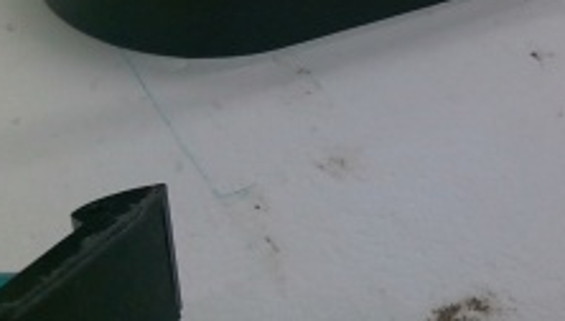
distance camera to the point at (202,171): 19.9 centimetres
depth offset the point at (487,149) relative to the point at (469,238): 3.1 centimetres
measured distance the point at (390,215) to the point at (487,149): 5.5 centimetres
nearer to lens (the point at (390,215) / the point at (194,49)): the point at (390,215)
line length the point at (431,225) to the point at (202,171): 8.1 centimetres
